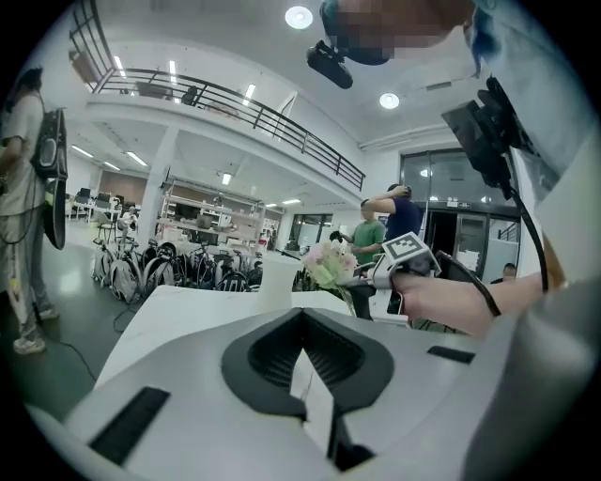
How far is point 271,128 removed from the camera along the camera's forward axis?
2.726m

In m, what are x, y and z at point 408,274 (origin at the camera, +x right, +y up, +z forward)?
(0.167, -0.054, 0.183)

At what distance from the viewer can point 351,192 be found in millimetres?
3905

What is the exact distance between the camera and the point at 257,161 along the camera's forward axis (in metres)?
2.727

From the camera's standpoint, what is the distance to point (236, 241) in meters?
3.528

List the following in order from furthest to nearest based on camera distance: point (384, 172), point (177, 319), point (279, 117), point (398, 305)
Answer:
point (384, 172) → point (279, 117) → point (177, 319) → point (398, 305)

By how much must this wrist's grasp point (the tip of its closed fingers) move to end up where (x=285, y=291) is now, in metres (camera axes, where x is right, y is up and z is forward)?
(-0.029, -0.029, 0.105)

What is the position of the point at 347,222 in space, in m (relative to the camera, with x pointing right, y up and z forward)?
(1.663, 0.607, 4.701)

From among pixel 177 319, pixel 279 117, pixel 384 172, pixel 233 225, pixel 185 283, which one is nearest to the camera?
pixel 177 319

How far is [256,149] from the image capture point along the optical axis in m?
2.395

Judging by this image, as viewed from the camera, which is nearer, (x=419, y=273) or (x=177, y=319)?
(x=419, y=273)

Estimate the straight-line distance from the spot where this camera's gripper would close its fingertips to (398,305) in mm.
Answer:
152

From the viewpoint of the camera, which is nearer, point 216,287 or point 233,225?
point 216,287

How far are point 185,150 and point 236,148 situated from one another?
1.482 m

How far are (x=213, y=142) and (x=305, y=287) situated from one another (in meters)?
3.189

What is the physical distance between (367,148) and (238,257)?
5297mm

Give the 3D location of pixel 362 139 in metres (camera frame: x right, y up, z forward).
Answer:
(2.249, 3.567, 4.161)

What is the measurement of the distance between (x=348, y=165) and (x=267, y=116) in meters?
2.830

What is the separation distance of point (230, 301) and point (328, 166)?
4013mm

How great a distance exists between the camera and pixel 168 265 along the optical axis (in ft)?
3.977

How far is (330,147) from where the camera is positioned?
3.432 m

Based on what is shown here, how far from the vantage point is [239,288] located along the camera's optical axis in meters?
1.429

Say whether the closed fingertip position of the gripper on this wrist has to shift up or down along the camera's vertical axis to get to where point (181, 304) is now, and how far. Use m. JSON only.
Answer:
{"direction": "down", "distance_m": 0.123}

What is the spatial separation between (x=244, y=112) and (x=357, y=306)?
12.053ft

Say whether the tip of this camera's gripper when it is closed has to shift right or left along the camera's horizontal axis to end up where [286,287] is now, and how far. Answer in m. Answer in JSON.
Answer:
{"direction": "left", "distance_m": 0.028}

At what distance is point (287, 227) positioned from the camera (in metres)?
6.808

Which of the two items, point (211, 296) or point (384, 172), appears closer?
point (211, 296)
